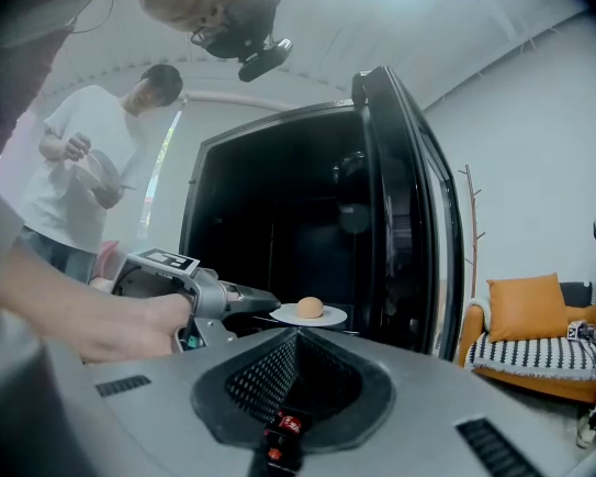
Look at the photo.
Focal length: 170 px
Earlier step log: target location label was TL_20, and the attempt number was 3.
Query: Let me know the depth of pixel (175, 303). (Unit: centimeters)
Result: 10.5 cm.
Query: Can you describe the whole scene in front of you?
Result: A large black cabinet-like appliance stands open in a white-walled room, with a round, tan item on a white plate in front of it. A person in a white T-shirt stands on the left, and someone's arm reaches in near a grey mechanical device. On the right is an orange seat with a cushion and a black-and-white patterned cloth.
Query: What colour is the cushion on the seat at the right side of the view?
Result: Orange.
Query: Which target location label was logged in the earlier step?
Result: TL_20
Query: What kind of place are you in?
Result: You are in an indoor room with white walls and a pale ceiling.
